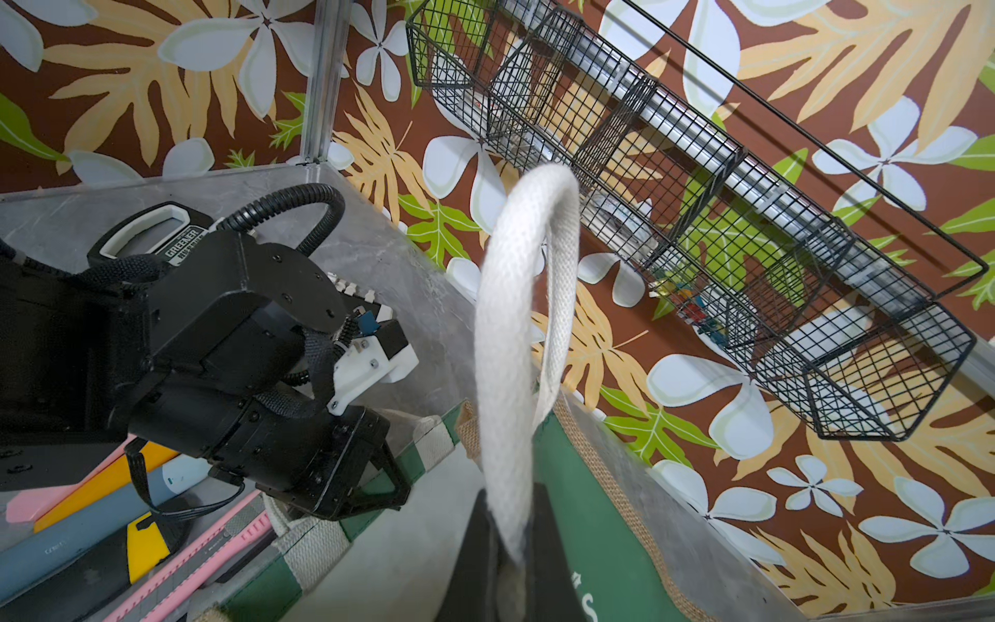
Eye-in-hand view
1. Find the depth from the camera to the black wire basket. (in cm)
39cm.
